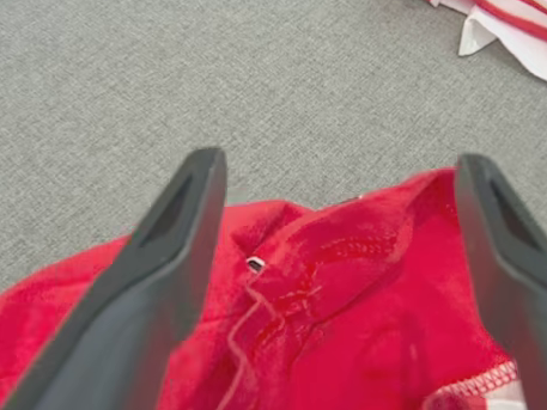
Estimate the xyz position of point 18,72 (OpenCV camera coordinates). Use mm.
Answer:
(-112, -59, 260)

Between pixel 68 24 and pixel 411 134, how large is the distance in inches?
6.60

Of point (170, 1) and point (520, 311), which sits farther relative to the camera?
point (170, 1)

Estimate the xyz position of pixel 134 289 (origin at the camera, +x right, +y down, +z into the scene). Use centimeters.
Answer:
(-1.8, 1.1, 7.9)

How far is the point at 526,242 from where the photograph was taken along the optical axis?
0.271ft

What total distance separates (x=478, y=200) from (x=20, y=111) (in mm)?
213

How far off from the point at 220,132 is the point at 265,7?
77 millimetres

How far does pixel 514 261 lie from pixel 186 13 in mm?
233

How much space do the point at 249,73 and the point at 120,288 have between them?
0.633 feet

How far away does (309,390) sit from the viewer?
0.596 feet

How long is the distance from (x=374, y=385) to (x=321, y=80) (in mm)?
134

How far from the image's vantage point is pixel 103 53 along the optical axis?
0.866ft

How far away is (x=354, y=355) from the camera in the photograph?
0.597 ft

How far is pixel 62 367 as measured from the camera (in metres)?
0.070

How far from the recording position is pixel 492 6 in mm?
265

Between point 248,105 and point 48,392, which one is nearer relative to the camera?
point 48,392

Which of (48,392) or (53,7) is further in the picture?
(53,7)

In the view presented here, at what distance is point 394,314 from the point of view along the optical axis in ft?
0.586

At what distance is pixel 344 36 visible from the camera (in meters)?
0.270

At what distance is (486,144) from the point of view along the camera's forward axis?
246 millimetres

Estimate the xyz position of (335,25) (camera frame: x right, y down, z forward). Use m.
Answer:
(0.030, -0.087, 0.273)
